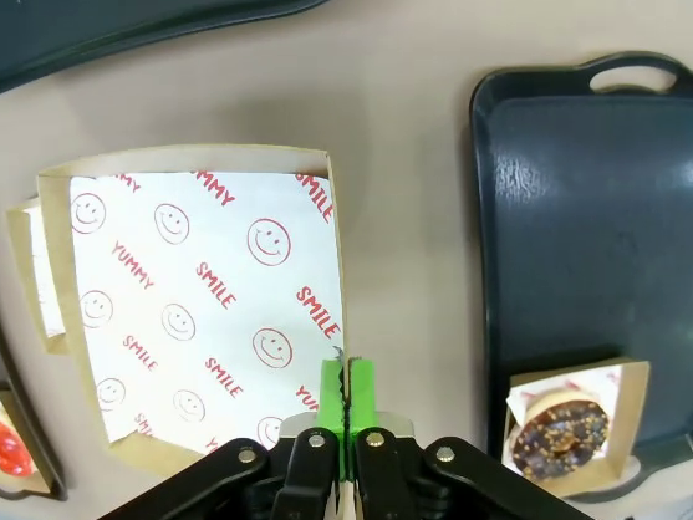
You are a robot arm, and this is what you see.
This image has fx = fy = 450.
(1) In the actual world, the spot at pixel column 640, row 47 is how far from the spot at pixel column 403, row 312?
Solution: 29.9cm
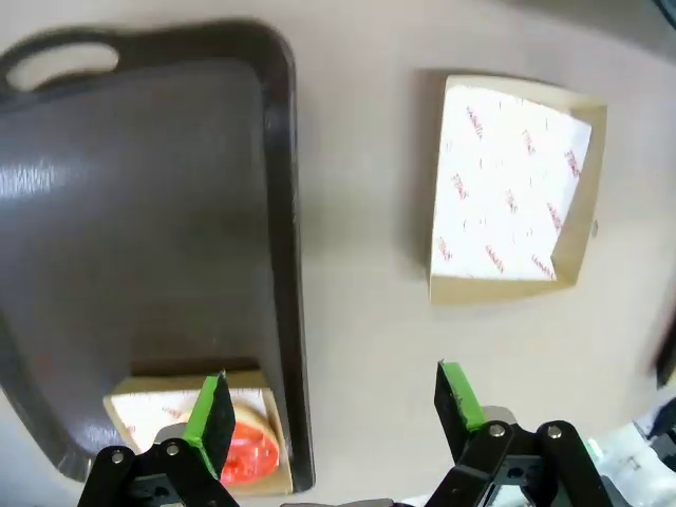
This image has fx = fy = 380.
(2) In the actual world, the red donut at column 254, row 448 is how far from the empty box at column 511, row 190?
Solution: 27.1cm
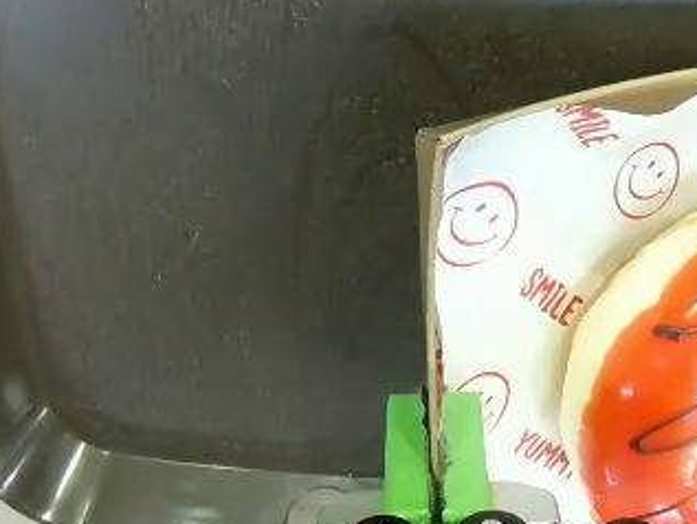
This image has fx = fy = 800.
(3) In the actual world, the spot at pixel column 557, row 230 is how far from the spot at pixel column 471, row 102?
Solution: 5.1cm
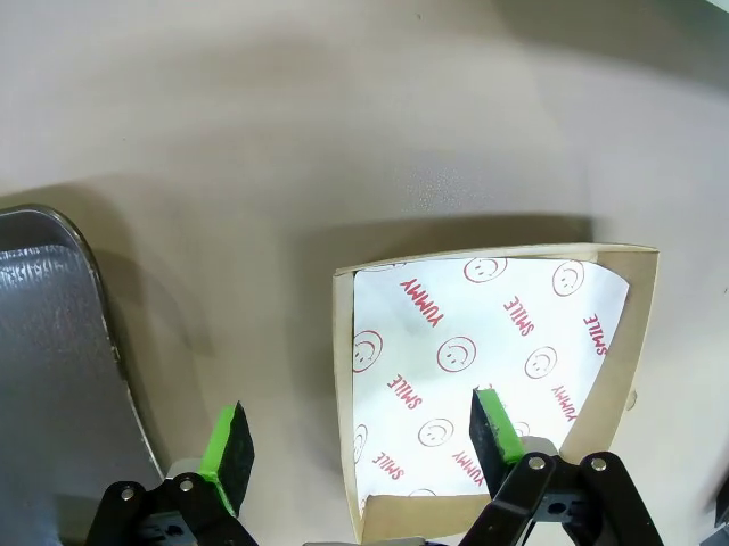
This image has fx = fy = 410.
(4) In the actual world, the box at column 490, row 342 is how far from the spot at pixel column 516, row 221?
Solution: 5.4cm
